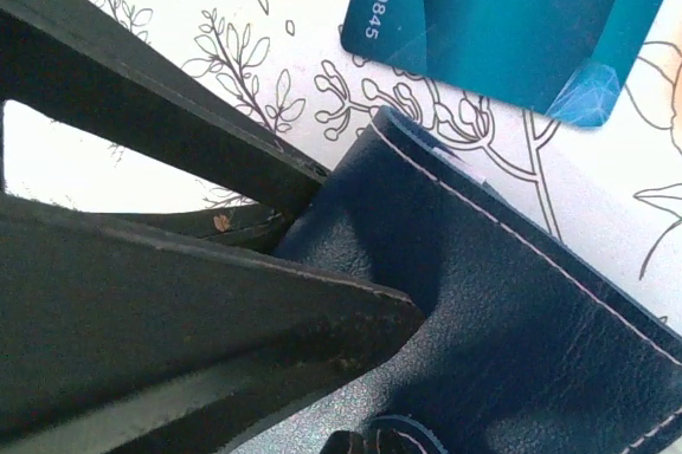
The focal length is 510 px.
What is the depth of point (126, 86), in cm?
6.8
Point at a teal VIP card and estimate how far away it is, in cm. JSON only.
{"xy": [535, 47], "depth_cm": 8.9}
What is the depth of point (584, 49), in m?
0.086
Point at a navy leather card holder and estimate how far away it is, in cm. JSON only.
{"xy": [542, 386], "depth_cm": 8.6}
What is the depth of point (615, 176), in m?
0.089
